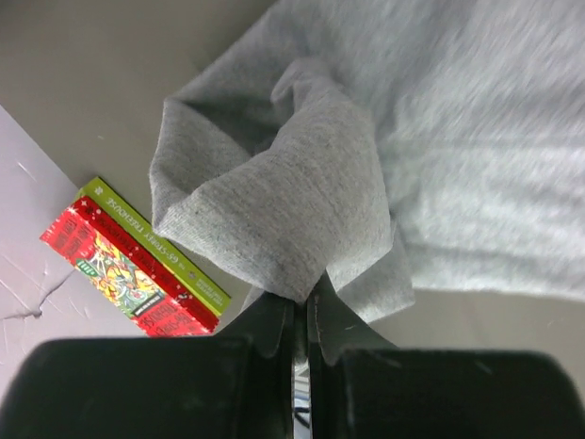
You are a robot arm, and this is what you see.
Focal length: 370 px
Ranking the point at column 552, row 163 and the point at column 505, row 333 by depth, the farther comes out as the point at column 505, row 333.
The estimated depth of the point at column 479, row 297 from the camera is 254 mm.
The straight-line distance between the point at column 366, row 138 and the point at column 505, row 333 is 207 mm.
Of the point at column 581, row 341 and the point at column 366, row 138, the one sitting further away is the point at column 581, row 341.
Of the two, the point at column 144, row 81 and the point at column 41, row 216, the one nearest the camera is the point at column 144, row 81.
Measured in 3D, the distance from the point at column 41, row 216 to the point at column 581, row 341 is 550 mm.
